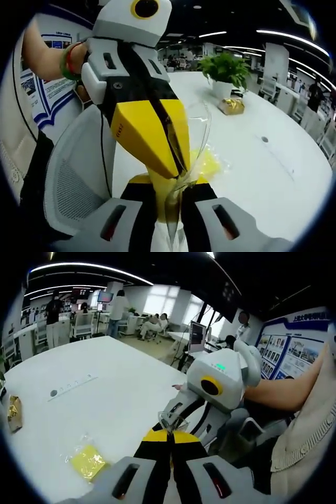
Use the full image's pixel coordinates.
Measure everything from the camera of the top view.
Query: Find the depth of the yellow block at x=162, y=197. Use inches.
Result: 2.8 in
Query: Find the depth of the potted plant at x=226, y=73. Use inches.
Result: 22.2 in
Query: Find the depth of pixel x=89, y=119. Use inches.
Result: 12.8 in
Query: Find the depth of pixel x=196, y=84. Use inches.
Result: 40.3 in
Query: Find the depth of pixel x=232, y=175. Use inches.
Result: 10.1 in
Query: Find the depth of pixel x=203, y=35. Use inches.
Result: 161.4 in
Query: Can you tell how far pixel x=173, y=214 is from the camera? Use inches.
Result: 2.8 in
